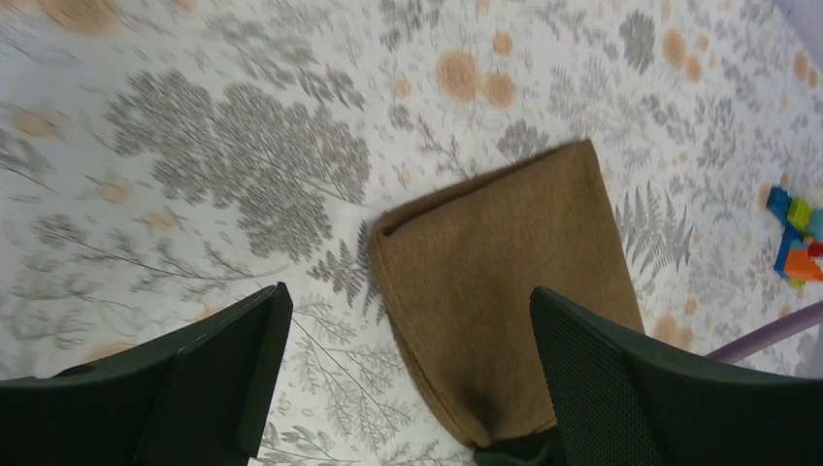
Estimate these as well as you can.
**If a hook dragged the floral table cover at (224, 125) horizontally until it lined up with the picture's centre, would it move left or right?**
Right.

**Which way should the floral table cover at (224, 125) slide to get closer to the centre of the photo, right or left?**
Right.

